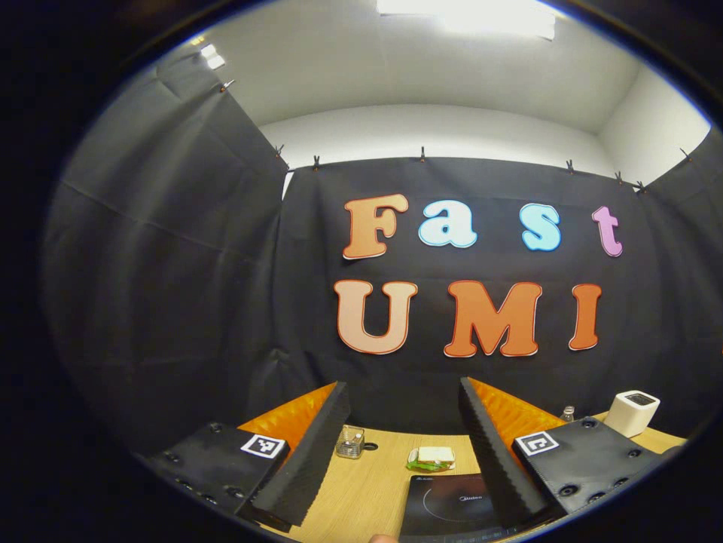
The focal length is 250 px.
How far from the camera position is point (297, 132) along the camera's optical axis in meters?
2.344

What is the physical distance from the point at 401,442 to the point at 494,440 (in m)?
0.845

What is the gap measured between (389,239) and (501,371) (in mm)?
716

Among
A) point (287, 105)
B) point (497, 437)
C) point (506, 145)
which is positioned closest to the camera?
point (497, 437)

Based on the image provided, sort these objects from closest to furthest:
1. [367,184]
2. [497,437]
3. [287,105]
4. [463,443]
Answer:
[497,437], [463,443], [367,184], [287,105]

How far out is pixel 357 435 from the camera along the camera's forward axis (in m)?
0.578

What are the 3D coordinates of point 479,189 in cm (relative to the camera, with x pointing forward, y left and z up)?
(89.6, -49.8, 40.9)

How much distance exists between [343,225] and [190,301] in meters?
0.706

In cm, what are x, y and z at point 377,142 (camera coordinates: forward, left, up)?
(188.9, -10.4, 131.5)

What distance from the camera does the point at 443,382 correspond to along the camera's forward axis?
0.739 m

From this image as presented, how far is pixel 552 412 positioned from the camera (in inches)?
21.25

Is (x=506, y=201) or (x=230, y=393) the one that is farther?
(x=506, y=201)

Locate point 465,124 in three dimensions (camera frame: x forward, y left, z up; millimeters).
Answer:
(1738, -919, 1608)

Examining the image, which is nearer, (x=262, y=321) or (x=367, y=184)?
(x=262, y=321)

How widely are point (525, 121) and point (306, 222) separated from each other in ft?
8.134

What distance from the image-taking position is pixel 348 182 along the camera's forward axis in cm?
111.6

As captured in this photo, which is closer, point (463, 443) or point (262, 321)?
point (463, 443)

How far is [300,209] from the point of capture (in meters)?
1.110

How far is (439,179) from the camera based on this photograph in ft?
3.199

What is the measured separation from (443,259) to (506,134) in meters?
1.878

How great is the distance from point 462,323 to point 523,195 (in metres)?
0.682

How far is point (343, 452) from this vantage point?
1.760 feet

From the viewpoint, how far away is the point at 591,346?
54.9 centimetres
